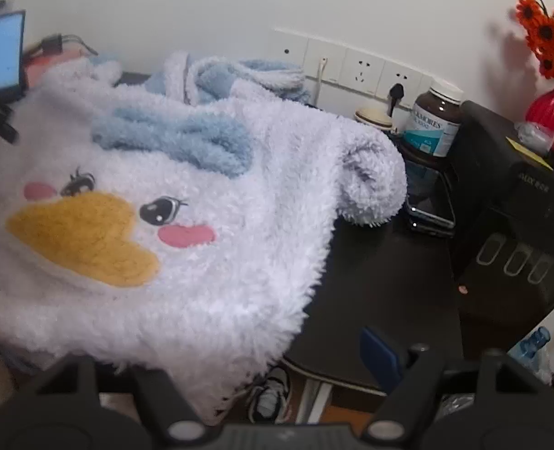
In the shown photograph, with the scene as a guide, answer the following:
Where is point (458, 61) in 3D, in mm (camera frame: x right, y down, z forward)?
(401, -377, 618)

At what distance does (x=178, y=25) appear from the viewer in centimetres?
69.9

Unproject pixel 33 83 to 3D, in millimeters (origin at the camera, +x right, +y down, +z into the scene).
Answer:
(-615, -372, 639)

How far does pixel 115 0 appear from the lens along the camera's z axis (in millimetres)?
672

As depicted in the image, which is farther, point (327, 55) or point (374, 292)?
point (327, 55)

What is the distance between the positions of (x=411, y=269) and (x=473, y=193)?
205 mm

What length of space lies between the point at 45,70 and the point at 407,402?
975mm

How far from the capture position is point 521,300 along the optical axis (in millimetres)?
462

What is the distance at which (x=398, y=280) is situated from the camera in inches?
13.02

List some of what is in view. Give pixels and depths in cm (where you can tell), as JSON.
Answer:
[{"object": "wall sockets", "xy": [360, 69], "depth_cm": 67.8}, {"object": "brown supplement jar", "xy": [435, 119], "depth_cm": 52.4}, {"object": "rolled sleeve", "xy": [374, 178]}, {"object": "shoe", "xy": [273, 392]}, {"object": "phone", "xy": [430, 201], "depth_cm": 42.7}, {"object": "black appliance", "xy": [529, 224], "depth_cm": 39.0}]

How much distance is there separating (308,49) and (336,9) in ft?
0.377

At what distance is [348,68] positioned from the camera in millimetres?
684

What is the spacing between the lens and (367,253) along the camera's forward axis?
35.5 cm

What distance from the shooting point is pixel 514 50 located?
559 millimetres

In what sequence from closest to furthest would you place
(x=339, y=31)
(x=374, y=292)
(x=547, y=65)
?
(x=374, y=292)
(x=547, y=65)
(x=339, y=31)

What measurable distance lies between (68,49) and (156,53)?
293 millimetres

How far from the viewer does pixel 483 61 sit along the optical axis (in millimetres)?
600

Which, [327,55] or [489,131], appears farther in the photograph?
[327,55]
